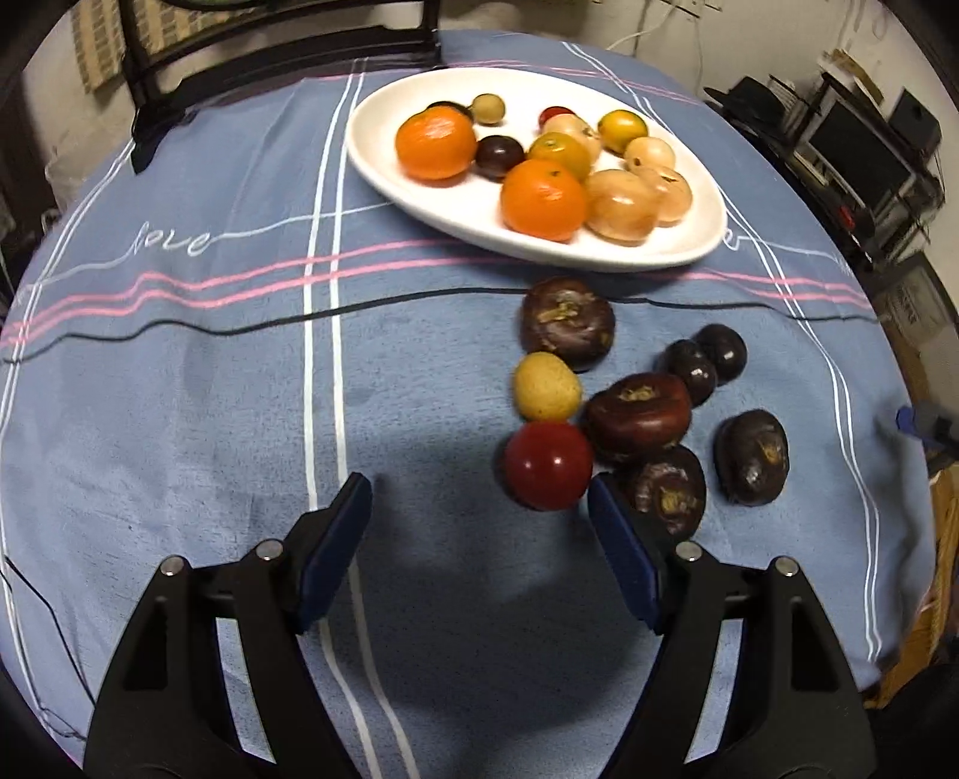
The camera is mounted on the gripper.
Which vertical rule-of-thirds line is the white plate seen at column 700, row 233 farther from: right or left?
left
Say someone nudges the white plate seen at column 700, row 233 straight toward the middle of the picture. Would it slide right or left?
left
